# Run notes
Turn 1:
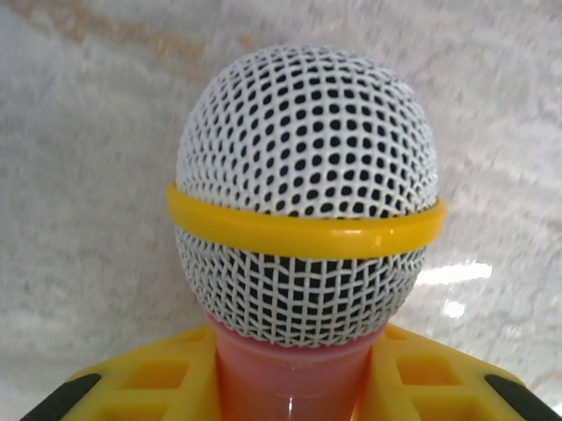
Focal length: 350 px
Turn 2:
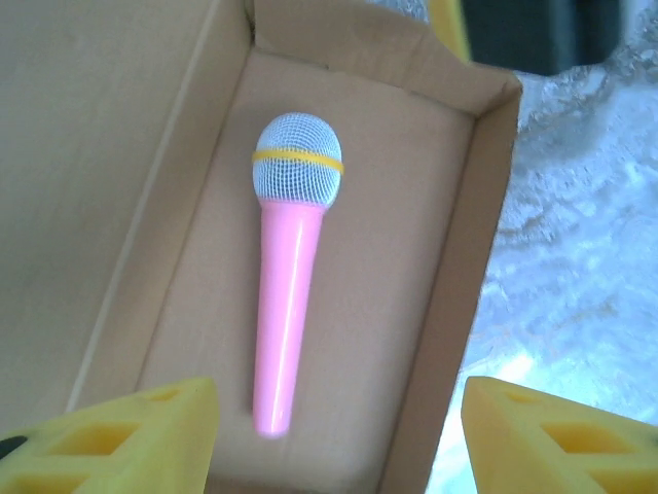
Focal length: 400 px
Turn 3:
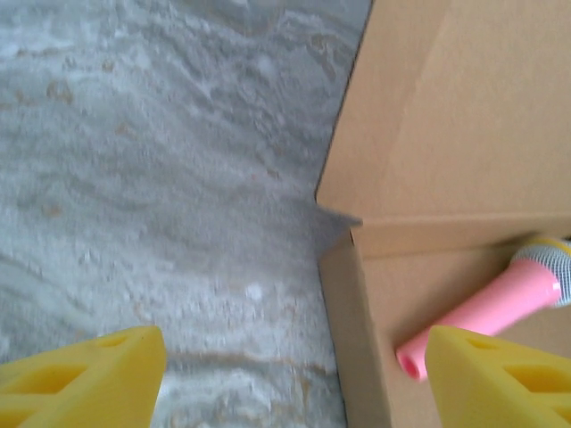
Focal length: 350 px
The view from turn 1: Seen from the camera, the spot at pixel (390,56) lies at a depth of 9.0 centimetres.
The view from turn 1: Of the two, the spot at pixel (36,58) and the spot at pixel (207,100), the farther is the spot at pixel (36,58).
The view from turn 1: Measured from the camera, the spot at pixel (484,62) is 9.3 centimetres away.
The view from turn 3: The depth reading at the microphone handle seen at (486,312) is 24.1 centimetres.
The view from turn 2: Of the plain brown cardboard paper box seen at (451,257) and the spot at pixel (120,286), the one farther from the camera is the plain brown cardboard paper box seen at (451,257).
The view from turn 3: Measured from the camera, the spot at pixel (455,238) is 25.8 centimetres away.
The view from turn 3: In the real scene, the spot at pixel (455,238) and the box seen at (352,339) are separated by 11.8 centimetres, point to point.
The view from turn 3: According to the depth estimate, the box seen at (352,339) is 19.7 centimetres from the camera.
